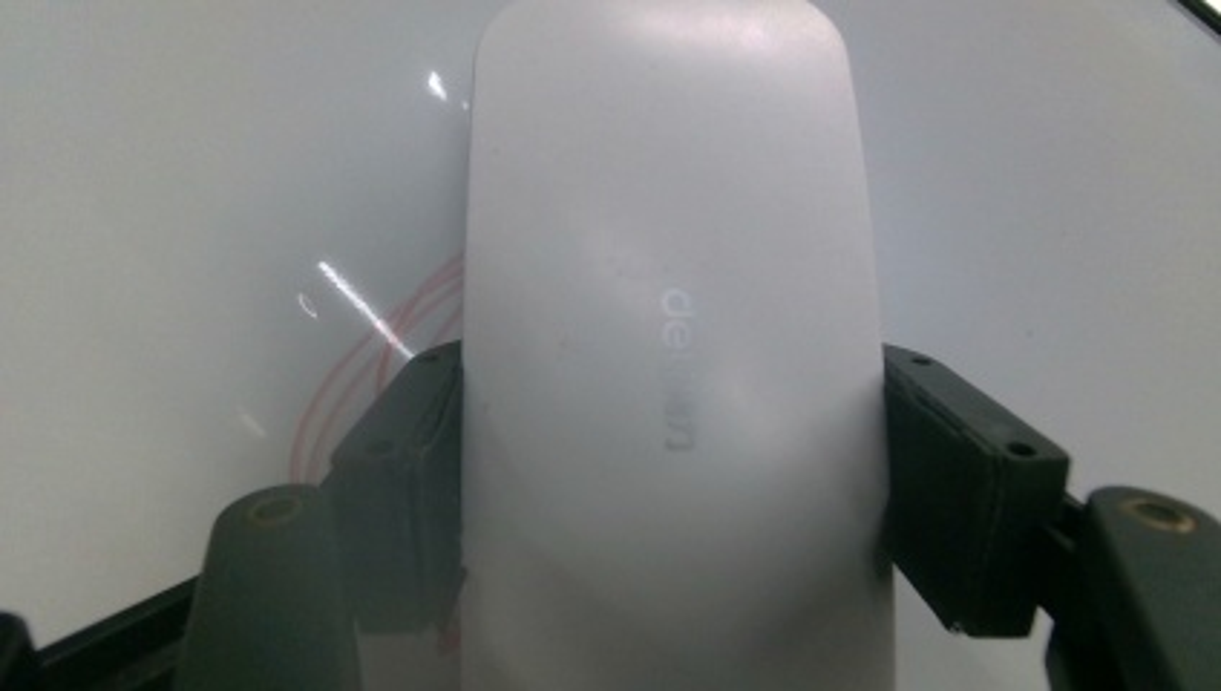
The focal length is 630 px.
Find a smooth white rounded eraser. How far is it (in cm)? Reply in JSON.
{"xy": [675, 436], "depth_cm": 8.3}
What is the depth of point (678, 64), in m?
0.096
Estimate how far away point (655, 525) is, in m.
0.081
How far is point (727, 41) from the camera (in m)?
0.098
